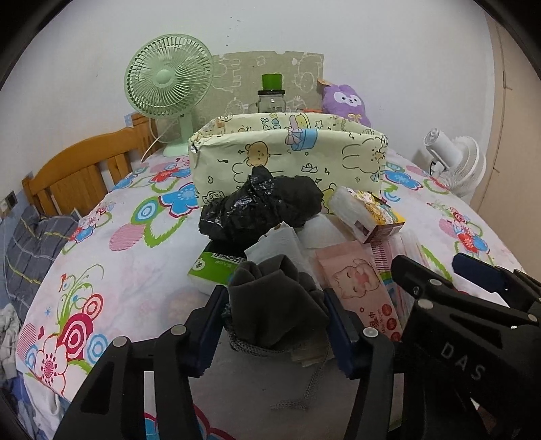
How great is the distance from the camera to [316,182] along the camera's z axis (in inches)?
7.63

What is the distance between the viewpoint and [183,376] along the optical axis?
0.052 m

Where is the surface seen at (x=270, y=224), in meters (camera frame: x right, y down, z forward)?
(-0.002, -0.009, 0.152)

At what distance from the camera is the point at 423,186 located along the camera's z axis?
30.3 centimetres

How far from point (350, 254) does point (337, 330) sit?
0.077m

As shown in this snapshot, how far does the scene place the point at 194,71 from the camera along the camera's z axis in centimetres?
31.3

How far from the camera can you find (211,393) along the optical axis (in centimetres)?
9.4

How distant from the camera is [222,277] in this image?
137mm

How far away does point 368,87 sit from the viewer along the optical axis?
0.528 m

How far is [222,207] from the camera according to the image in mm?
154

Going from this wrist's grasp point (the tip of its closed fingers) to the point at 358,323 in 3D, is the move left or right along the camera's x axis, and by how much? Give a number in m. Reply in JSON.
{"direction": "right", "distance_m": 0.038}

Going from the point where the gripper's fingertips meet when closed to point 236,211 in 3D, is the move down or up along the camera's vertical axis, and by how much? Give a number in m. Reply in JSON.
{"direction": "up", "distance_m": 0.052}

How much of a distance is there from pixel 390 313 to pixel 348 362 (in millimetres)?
73

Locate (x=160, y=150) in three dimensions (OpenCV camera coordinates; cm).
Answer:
(-34.8, -26.5, 53.7)

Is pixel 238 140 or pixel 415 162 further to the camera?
pixel 415 162

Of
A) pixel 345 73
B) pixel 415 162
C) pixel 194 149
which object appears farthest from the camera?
pixel 415 162

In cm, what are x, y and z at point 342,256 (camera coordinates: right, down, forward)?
(5.1, 1.4, 14.5)

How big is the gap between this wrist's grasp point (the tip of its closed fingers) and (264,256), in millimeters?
23

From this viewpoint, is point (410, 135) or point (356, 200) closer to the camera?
point (356, 200)

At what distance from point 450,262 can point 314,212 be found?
165 mm

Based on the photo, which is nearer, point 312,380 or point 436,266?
point 312,380

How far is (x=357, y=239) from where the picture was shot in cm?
16.3

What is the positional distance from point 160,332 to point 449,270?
0.269 metres

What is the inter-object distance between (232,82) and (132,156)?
1.402ft

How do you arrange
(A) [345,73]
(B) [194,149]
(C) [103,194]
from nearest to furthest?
1. (B) [194,149]
2. (A) [345,73]
3. (C) [103,194]

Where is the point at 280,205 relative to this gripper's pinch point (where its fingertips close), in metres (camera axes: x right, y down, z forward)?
(0.006, -0.058, 0.023)

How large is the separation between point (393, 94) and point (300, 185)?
2.422 ft
